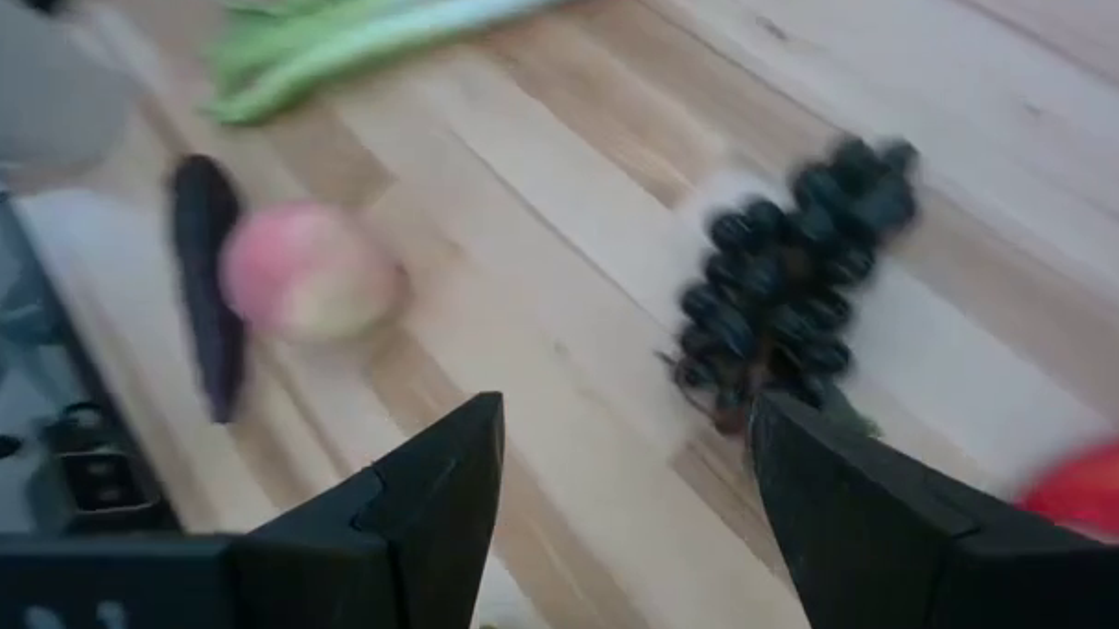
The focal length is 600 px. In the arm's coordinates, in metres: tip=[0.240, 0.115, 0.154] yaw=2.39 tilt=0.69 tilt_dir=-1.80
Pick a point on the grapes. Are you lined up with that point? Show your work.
Grapes: at (788, 273)
Going straight down, the gripper lands at: (748, 434)
Gap right in the picture ≈ 0.023 m
Gap up in the picture ≈ 0.061 m
Picture right, in the arm's axes = (cos(yaw), sin(yaw)) = (cos(2.39), sin(2.39)) = (-0.731, 0.683)
Picture up, in the arm's axes = (-sin(yaw), cos(yaw)) = (-0.683, -0.731)
Move = gap right · picture right + gap up · picture up = 0.023 · (-0.731, 0.683) + 0.061 · (-0.683, -0.731) = (-0.058, -0.029) m
Target = tip + move = (0.240, 0.115) + (-0.058, -0.029) = (0.182, 0.086) m
Distance to move = √((-0.058)² + (-0.029)²) = 0.065 m
Lined up (within 0.02 m)? 0.065 ≥ 0.02, so no
